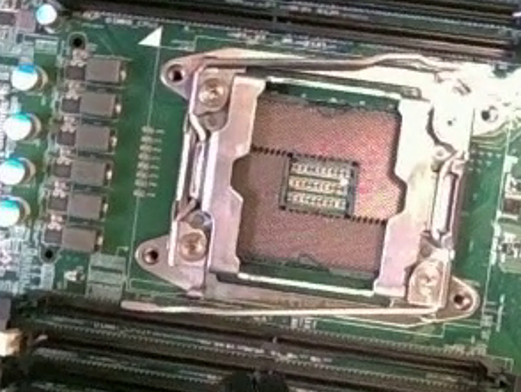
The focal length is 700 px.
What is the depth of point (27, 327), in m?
0.211
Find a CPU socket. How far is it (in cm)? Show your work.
Location: (319, 187)
Opposite edges: (177, 180), (460, 191)
Size in the image = √((460 − 177)² + (191 − 180)²) = 283 px
Real size ≈ 8.3 cm
Distance = focal length × real size / size in the image = 700 × 8.3 / 283 = 20.5 cm
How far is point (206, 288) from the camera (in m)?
0.211
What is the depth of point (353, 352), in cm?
20.6
